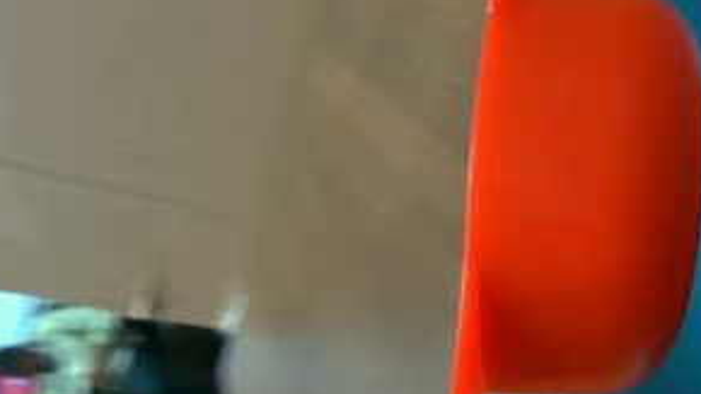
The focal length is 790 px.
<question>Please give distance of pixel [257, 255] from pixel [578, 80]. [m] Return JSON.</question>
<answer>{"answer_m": 0.874}</answer>
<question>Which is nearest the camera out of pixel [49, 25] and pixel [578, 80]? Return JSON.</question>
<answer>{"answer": "pixel [578, 80]"}</answer>
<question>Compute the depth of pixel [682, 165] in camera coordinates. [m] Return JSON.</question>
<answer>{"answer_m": 0.091}</answer>
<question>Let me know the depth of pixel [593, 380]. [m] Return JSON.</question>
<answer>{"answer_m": 0.096}</answer>
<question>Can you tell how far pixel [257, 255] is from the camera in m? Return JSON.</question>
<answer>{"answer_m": 0.951}</answer>
